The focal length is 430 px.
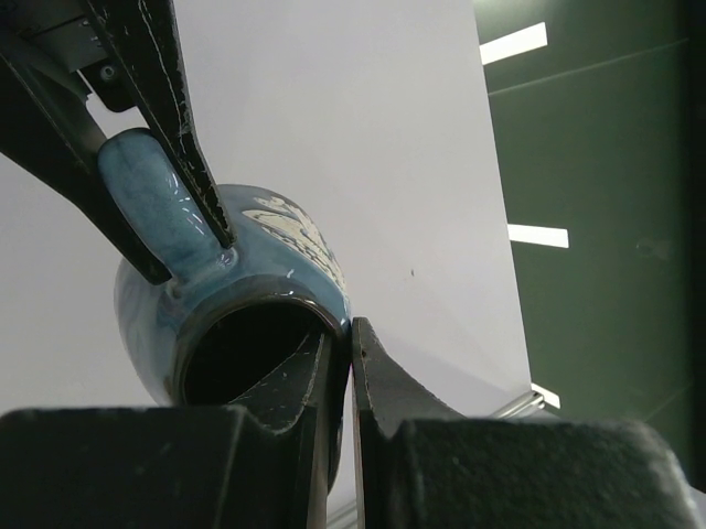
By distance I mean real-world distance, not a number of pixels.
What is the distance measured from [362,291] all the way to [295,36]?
1.264 feet

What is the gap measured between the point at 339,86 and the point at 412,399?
619 mm

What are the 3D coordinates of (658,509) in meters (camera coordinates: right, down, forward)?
(0.022, 0.017, 0.031)

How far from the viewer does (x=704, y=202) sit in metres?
1.145

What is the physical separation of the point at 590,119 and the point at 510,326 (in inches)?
20.11

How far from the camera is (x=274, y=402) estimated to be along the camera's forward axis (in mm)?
79

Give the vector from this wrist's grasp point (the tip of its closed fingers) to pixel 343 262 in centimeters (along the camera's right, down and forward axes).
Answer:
(-1.1, -2.8, 52.9)

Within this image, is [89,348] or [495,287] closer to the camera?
[89,348]

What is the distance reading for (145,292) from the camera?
12.6cm

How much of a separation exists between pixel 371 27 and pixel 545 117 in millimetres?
465

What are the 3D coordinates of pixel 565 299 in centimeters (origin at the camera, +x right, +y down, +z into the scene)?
(51.5, 7.5, 104.3)

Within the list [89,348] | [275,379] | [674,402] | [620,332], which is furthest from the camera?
[674,402]

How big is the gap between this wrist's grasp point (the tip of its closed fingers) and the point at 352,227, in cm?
53.1

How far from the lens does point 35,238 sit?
527 mm

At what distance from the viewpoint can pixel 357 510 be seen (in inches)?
2.67

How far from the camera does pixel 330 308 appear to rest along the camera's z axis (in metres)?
0.128

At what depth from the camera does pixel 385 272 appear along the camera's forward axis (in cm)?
71.1

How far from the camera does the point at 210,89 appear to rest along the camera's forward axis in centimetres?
56.7

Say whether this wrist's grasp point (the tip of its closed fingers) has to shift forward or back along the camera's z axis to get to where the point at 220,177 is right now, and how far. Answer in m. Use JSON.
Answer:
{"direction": "forward", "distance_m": 0.441}

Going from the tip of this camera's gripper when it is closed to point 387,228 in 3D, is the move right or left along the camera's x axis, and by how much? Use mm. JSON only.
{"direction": "right", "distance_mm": 60}

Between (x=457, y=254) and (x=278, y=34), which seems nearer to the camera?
(x=278, y=34)

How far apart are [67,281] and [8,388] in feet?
0.503

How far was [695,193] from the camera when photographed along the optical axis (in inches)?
45.69

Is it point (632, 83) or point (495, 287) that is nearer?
point (495, 287)

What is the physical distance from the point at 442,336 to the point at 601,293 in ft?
1.866

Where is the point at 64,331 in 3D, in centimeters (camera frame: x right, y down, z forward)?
(-37.5, 8.2, 55.6)

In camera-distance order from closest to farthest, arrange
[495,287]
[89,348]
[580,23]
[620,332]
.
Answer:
[89,348] → [495,287] → [580,23] → [620,332]
